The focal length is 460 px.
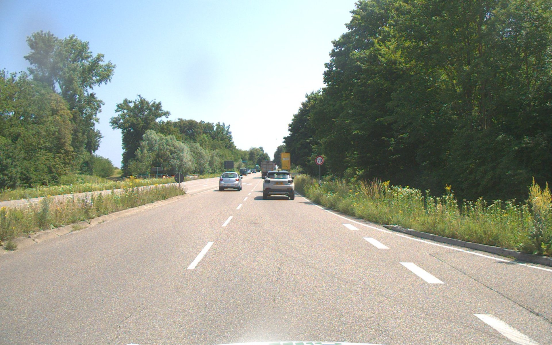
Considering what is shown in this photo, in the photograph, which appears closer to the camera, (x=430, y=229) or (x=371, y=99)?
(x=430, y=229)

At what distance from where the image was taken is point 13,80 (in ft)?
198

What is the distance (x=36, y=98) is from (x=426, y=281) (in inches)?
2627

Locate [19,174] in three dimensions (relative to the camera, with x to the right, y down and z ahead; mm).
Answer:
(-30855, 576, 54803)

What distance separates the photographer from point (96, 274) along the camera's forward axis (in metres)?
6.87

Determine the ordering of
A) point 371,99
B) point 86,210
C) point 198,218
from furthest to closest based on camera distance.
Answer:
point 371,99 → point 198,218 → point 86,210

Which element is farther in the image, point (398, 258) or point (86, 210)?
point (86, 210)

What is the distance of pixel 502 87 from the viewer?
19078 millimetres

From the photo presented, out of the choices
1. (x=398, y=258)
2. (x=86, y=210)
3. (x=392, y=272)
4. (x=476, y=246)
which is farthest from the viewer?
(x=86, y=210)

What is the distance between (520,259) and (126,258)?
282 inches

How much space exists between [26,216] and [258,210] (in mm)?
9705

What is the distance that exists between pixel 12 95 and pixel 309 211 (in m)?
50.3

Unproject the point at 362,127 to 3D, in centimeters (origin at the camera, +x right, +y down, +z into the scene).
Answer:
(505, -245, 2853)

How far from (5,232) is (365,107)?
2604 cm

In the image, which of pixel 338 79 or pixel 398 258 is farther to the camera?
pixel 338 79

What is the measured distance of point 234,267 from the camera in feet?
25.1

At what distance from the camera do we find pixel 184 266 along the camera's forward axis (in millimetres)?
7652

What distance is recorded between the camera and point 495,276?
7.22m

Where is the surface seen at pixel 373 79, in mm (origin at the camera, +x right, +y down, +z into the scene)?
(6457, -5980, 32287)

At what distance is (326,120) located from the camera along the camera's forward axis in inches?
1458

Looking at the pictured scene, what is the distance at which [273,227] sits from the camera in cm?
1303

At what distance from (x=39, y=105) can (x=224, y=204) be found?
169 feet

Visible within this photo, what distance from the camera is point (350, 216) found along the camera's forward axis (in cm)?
1648
